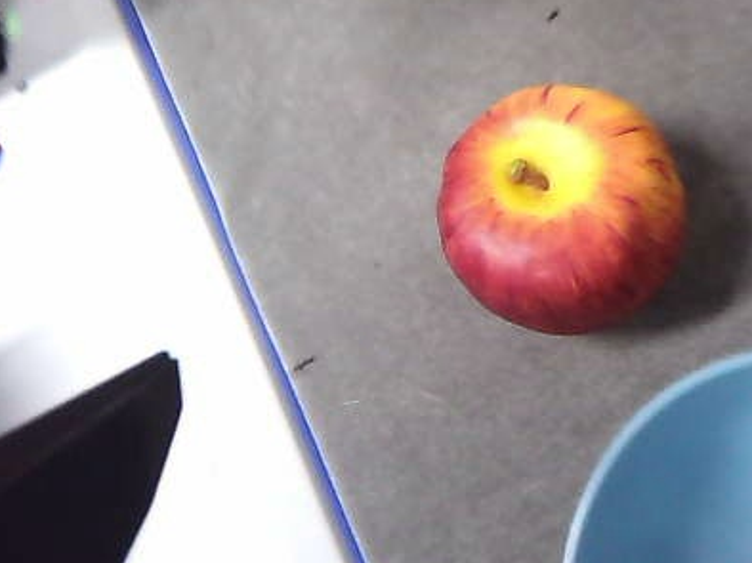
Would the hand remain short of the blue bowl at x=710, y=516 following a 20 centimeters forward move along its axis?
No.
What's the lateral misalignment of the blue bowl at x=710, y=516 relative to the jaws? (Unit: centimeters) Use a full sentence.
In the left-right direction, the blue bowl at x=710, y=516 is displaced from the claw by 5.7 centimeters right.
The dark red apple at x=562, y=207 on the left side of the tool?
No.
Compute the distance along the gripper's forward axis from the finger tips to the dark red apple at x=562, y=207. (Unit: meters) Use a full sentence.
To be level with the dark red apple at x=562, y=207, the gripper must still advance 0.110 meters.
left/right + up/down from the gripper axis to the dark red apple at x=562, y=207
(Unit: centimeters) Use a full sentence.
The alignment correction needed for the dark red apple at x=562, y=207 in the gripper's frame is 1.7 centimeters right and 2.2 centimeters down.
